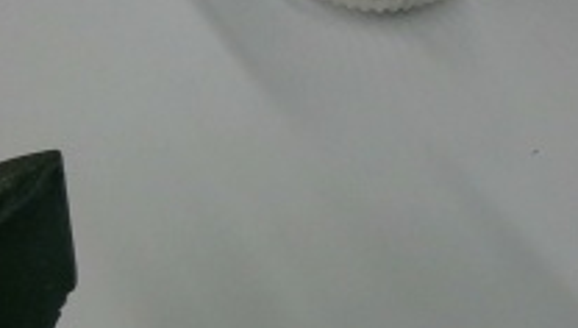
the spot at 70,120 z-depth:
24 cm.
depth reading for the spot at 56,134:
24 cm.
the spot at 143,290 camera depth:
21 cm.
